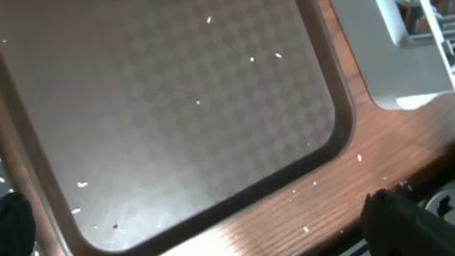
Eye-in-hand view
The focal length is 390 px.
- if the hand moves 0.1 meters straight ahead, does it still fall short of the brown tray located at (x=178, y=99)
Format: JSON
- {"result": true}
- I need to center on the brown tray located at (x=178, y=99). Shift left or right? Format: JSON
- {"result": "left"}
